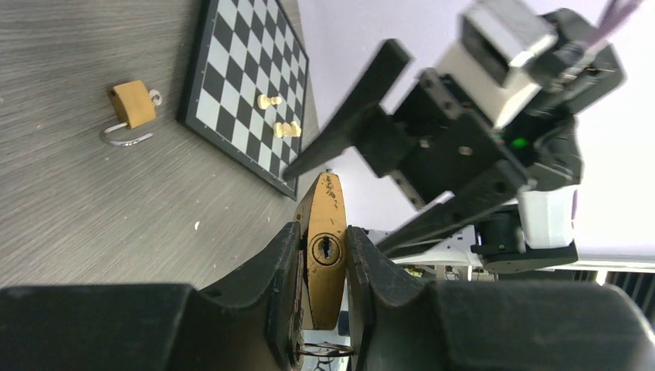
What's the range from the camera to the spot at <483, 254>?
0.509 m
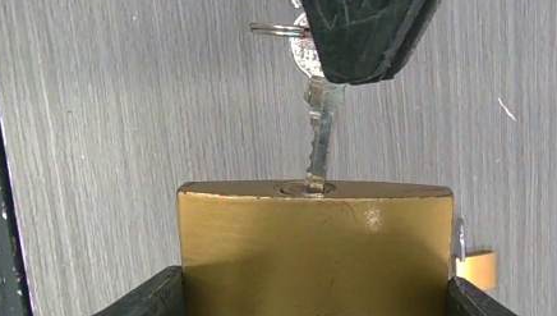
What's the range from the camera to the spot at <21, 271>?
0.389 m
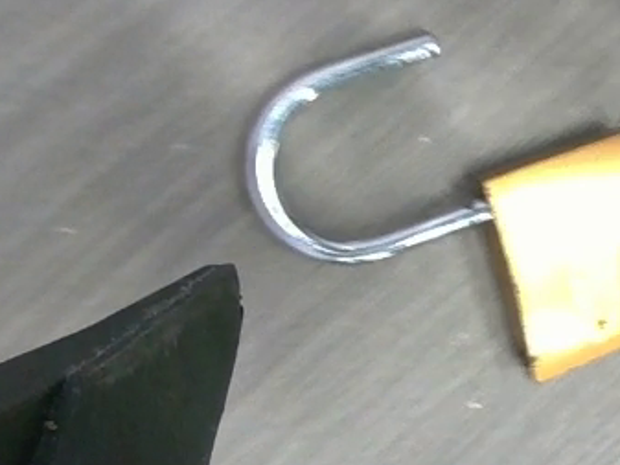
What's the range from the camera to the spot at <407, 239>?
0.222 m
